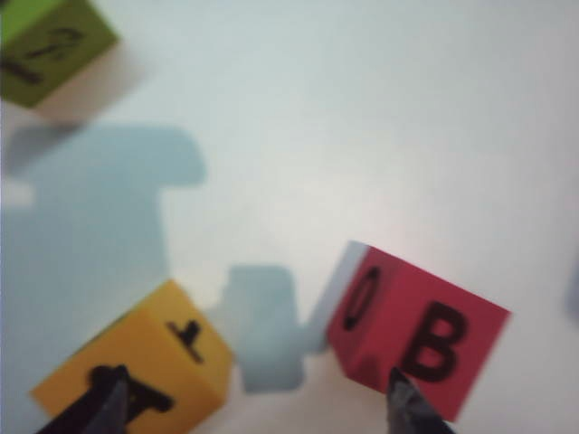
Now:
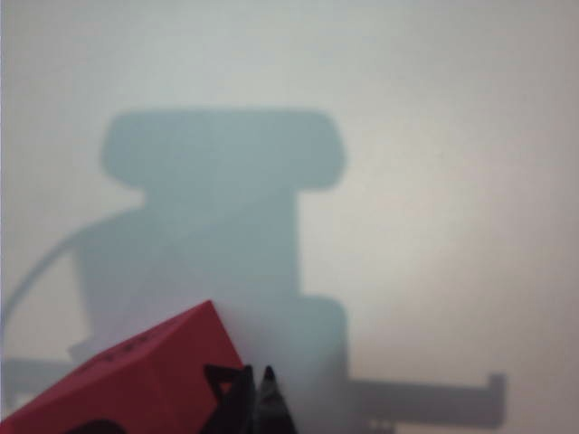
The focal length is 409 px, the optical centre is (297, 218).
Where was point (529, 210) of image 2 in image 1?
[526, 146]
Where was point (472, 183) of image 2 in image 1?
[496, 124]
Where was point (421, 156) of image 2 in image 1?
[469, 101]
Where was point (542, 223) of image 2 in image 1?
[532, 156]
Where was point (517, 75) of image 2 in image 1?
[530, 61]
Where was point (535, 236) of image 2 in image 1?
[527, 164]
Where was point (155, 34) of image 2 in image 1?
out of view
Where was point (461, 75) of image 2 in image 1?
[499, 54]
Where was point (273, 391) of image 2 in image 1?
on the gripper
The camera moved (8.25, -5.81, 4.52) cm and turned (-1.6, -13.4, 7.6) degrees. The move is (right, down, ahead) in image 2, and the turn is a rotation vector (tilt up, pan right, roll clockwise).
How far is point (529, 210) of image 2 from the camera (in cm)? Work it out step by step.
Match in image 1: (526, 146)
Lens distortion: small
Corrected for the turn = (526, 146) rotated by (1.6, 13.4, -7.6) degrees = (660, 77)
Parallax in y = 77 - 210 = -133 px
Pixels from centre = 77 - 218 = -141 px
Depth = (focal length * move down - pixels from centre * move ahead) / parallax = (409 * (-5.81) - (-141) * 4.52) / (-133) = (-2376.29 - (-637.32)) / (-133) = -1738.97 / (-133) = 13.1 cm
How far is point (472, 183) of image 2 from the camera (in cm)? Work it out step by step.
Match in image 1: (496, 124)
Lens distortion: small
Corrected for the turn = (496, 124) rotated by (1.6, 13.4, -7.6) degrees = (616, 59)
Parallax in x = 616 - 472 = 144 px
Pixels from centre = 616 - 297 = 319 px
Depth = (focal length * move right - pixels from centre * move ahead) / parallax = (409 * 8.25 - 319 * 4.52) / 144 = (3374.25 - 1441.88) / 144 = 1932.37 / 144 = 13.4 cm
